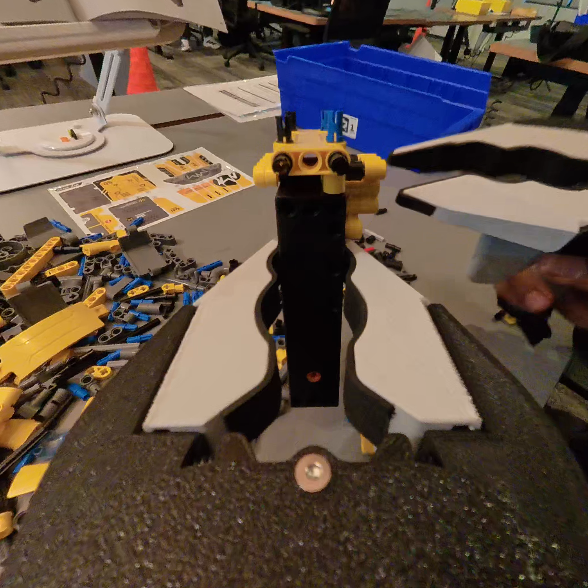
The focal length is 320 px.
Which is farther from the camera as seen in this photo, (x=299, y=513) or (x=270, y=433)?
(x=270, y=433)

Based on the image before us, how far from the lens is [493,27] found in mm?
3064

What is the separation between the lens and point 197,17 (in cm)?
34.3

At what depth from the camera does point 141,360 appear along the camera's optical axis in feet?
0.264

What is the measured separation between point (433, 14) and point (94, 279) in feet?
13.172

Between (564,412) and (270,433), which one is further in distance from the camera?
(564,412)

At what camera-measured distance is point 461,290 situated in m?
0.281

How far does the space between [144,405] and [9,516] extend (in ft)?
0.511

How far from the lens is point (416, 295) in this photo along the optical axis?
9.6cm

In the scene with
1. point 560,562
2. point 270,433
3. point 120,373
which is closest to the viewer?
point 560,562

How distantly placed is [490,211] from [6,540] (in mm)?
255

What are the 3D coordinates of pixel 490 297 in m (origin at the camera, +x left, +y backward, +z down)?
(-0.181, -0.275, 0.003)

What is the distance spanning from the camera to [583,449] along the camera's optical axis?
0.188 metres

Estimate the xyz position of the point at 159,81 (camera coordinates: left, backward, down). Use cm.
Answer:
(125.2, -293.1, -201.1)

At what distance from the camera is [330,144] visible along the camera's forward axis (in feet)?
0.323

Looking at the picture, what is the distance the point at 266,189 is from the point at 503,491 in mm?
375

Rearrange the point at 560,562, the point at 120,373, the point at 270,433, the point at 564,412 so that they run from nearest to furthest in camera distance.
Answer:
the point at 560,562 < the point at 120,373 < the point at 270,433 < the point at 564,412

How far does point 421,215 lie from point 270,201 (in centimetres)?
18.0

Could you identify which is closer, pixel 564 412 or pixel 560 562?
pixel 560 562

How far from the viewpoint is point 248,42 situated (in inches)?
135.55

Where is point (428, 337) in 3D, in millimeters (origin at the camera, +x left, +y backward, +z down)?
(-36, -82, 11)

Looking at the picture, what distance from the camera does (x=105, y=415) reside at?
6.9 centimetres

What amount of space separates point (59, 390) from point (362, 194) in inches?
8.21
